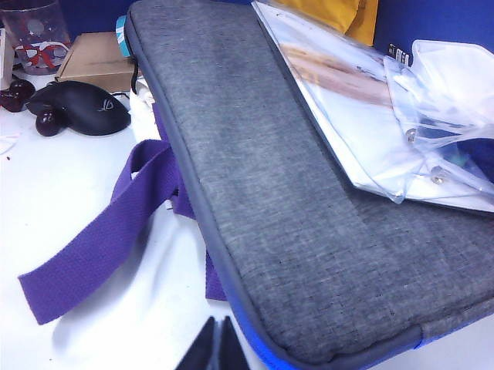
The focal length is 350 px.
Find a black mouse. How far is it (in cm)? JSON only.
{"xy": [78, 105], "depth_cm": 37.5}
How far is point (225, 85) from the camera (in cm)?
25.5
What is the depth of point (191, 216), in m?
0.21
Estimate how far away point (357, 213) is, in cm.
17.9
